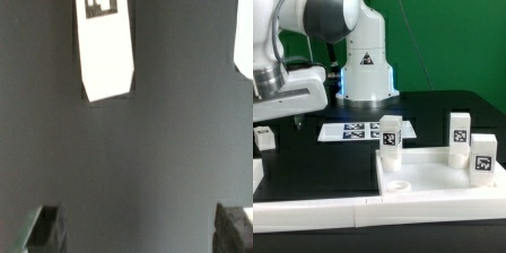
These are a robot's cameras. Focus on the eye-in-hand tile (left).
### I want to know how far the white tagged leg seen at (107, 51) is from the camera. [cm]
10.6 centimeters

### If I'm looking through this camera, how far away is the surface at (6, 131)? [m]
0.125 meters

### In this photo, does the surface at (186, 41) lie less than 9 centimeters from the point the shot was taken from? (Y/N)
N

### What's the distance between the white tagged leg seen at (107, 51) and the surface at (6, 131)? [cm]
8.0 centimeters

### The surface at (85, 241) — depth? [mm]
123 millimeters

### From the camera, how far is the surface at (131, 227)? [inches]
5.0 inches

